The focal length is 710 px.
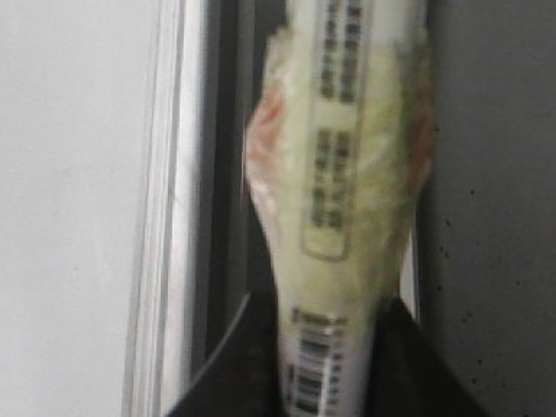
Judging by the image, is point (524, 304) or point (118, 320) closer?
point (118, 320)

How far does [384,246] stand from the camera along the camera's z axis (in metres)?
0.093

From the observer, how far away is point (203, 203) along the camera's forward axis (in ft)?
0.806

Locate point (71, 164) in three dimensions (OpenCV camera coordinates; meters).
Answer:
(-0.067, -0.015, 0.238)

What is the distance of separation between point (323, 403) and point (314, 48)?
4.8 centimetres

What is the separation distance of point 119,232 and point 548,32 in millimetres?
920

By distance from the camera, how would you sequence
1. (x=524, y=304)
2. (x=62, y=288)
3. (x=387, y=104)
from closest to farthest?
1. (x=387, y=104)
2. (x=62, y=288)
3. (x=524, y=304)

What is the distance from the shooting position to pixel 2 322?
225 mm

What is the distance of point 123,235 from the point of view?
0.785ft

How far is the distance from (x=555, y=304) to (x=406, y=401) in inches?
36.58

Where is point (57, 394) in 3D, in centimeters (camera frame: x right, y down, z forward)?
(-6.6, 5.5, 22.7)

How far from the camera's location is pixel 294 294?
0.307 feet

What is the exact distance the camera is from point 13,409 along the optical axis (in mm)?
223

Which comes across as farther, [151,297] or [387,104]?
[151,297]

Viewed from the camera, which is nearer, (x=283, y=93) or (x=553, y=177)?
(x=283, y=93)

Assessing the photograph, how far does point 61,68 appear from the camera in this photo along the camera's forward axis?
0.792ft

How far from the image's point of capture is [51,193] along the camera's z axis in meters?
0.235

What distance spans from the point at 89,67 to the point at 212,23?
1.79 inches

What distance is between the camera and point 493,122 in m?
1.010

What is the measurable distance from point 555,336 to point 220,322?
78.7cm

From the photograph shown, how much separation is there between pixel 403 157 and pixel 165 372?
0.542 ft

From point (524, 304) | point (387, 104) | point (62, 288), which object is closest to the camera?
point (387, 104)

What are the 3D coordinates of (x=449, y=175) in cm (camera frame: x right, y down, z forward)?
(24.8, -4.7, 101.8)
